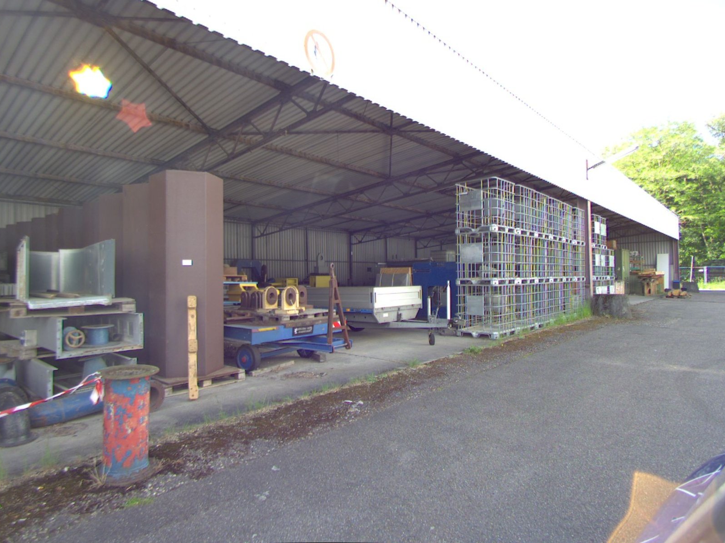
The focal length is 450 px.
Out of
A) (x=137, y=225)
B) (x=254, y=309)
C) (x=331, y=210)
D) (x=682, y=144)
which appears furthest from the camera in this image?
(x=682, y=144)

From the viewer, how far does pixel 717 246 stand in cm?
5375

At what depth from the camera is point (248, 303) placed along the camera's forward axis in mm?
7669

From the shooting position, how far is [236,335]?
20.8 ft

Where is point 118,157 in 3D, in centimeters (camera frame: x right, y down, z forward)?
(-673, -304, 1191)

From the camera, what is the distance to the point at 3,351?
5.17 meters

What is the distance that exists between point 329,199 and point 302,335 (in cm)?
1253

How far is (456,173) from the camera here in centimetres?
1788

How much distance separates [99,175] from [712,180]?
70922mm

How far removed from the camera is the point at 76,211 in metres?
8.01

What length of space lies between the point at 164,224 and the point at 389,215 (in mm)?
20218

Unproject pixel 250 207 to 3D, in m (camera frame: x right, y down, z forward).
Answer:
(-5.02, -2.77, 19.85)

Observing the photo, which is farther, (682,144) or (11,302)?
(682,144)

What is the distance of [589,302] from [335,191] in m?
10.1

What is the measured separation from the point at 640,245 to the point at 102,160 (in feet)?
130

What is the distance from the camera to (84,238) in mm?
7486

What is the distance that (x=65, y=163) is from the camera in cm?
1227

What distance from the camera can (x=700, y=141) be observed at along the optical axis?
44.5m

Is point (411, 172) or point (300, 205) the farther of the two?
point (300, 205)

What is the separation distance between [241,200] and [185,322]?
13.6 metres

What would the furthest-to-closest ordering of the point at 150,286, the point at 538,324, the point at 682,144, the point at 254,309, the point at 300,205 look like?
1. the point at 682,144
2. the point at 300,205
3. the point at 538,324
4. the point at 254,309
5. the point at 150,286

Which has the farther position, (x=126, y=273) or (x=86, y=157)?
(x=86, y=157)

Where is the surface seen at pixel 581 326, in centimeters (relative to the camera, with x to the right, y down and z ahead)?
(576, 141, 1239)
